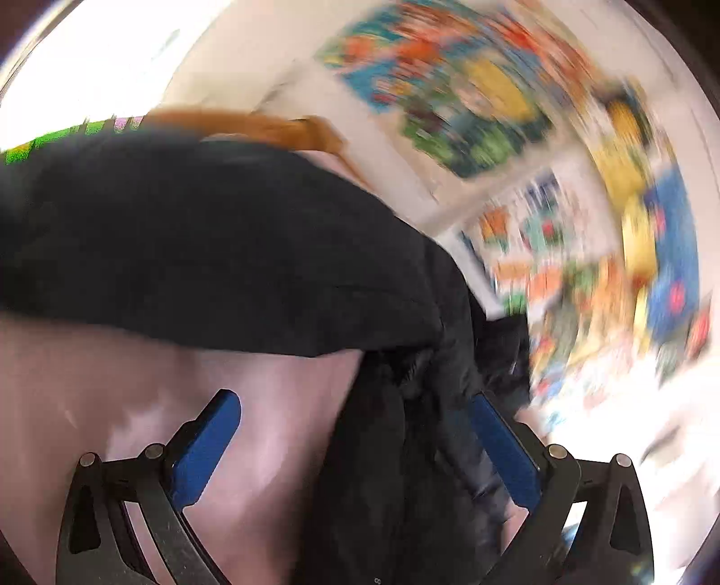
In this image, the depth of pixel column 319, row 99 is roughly 0.472 m.
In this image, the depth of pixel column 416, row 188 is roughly 0.528 m.
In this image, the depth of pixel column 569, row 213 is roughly 0.463 m.
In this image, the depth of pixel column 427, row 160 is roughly 0.496 m.
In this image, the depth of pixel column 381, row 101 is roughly 0.455 m.
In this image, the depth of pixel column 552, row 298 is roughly 0.560 m.
